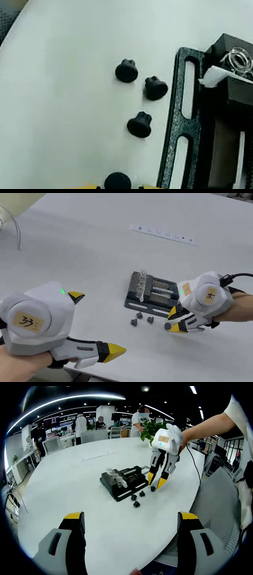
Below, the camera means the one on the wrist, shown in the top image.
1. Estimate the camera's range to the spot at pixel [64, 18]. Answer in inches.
7.4 in
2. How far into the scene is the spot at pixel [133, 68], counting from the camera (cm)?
15.3 cm
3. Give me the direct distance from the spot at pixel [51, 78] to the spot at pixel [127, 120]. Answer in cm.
7.7 cm
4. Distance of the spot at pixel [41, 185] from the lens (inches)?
5.1 in
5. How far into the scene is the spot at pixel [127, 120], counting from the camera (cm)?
15.3 cm
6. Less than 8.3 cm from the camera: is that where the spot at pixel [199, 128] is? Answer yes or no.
No
